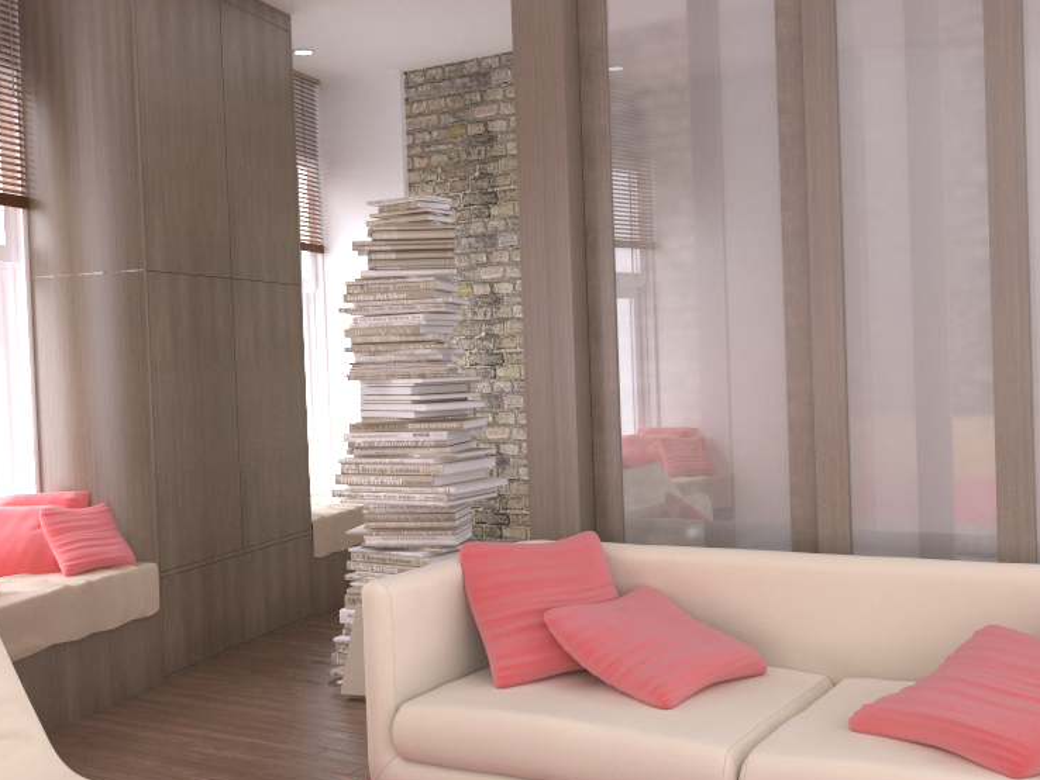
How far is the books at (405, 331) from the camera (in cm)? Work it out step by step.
Edge pixels: (345, 330), (452, 332)
Actual span ≈ 46.8 cm
Span in the image = √((452 − 345)² + (332 − 330)²) = 107 px
Focal length ≈ 1250 px
Distance = focal length × actual span / span in the image = 1250 × 46.8 / 107 = 546.7 cm
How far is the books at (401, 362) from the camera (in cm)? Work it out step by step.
Edge pixels: (350, 362), (449, 361)
Actual span ≈ 43.3 cm
Span in the image = √((449 − 350)² + (362 − 361)²) = 99 px
Distance = focal length × actual span / span in the image = 1250 × 43.3 / 99 = 546.7 cm
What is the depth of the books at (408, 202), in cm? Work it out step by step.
Edge pixels: (366, 201), (451, 203)
Actual span ≈ 37.1 cm
Span in the image = √((451 − 366)² + (203 − 201)²) = 85 px
Distance = focal length × actual span / span in the image = 1250 × 37.1 / 85 = 545.6 cm
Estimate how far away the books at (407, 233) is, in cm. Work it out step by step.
Edge pixels: (369, 234), (455, 231)
Actual span ≈ 37.3 cm
Span in the image = √((455 − 369)² + (234 − 231)²) = 86 px
Distance = focal length × actual span / span in the image = 1250 × 37.3 / 86 = 542.2 cm
